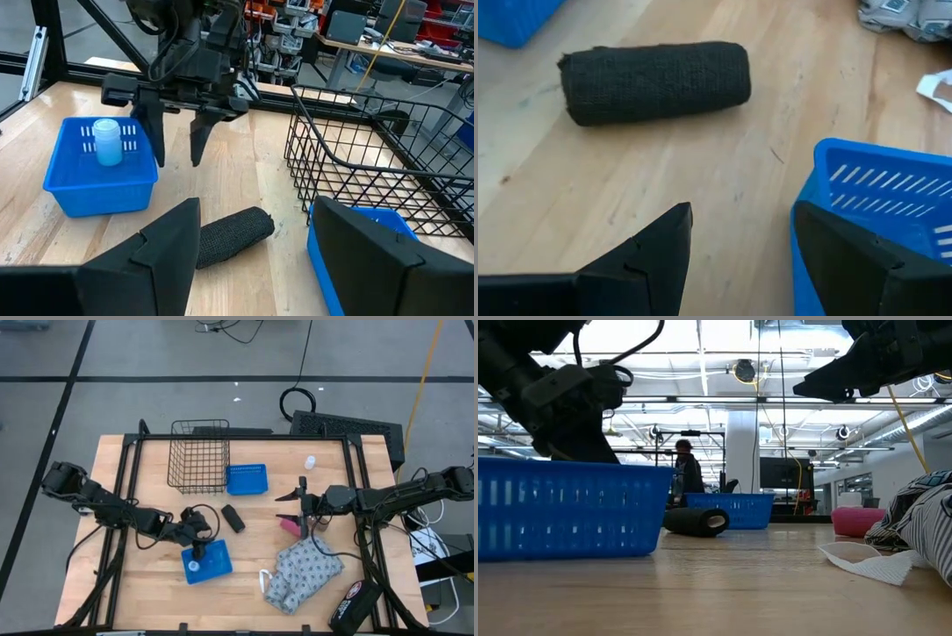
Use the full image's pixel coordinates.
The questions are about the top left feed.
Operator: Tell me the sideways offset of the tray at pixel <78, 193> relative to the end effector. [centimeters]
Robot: left: 16.8
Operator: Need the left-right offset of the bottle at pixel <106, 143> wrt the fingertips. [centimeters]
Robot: left: 17.8
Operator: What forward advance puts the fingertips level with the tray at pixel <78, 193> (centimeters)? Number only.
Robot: 16.7
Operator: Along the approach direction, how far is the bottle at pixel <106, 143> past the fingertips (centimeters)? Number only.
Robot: 27.2
